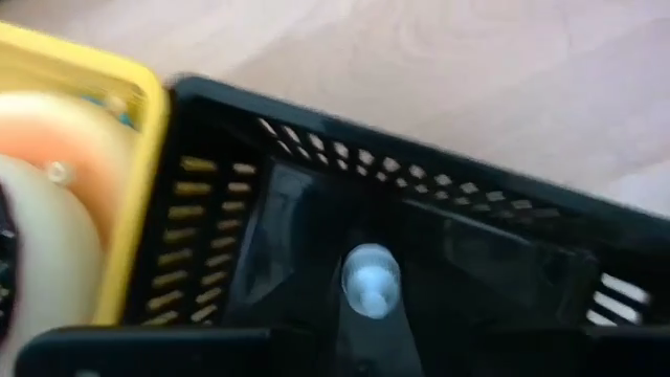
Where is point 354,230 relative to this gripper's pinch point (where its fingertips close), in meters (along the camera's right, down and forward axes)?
(-0.004, -0.004, 0.026)

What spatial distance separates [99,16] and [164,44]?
0.100 ft

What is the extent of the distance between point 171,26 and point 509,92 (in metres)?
0.137

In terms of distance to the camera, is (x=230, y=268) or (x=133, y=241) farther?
(x=230, y=268)

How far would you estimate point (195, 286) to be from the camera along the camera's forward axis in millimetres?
118

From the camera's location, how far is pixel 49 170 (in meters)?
0.100

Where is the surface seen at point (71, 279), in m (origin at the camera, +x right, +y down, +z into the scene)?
(-0.067, 0.022, 0.085)

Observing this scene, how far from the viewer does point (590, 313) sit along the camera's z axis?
12.4 centimetres

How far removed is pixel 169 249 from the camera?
0.323 feet

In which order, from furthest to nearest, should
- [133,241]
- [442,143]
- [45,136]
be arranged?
[442,143]
[45,136]
[133,241]

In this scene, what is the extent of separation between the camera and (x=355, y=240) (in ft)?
0.446

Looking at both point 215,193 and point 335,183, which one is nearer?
point 215,193

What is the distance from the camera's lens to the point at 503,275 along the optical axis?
0.434ft

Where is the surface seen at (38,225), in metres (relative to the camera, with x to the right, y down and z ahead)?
(-0.074, 0.008, 0.083)

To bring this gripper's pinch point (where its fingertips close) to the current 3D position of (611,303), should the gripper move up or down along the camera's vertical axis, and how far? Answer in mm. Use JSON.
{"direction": "down", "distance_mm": 21}

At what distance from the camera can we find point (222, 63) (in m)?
0.136

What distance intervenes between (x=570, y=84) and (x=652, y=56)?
3.0 cm

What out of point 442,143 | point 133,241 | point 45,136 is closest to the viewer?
point 133,241

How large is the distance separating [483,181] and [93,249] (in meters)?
0.105

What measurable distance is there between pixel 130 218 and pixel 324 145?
0.173 feet

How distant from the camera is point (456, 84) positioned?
130 mm

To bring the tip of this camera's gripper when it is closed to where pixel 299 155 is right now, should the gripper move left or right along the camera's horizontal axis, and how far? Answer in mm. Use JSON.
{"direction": "left", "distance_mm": 24}

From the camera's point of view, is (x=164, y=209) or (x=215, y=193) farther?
(x=215, y=193)

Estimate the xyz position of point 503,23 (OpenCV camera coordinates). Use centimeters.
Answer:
(6.2, -6.4, 12.7)

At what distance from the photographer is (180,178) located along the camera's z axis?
0.094 m

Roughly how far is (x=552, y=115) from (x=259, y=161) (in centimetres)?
11.3

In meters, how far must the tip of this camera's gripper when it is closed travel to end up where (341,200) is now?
0.031
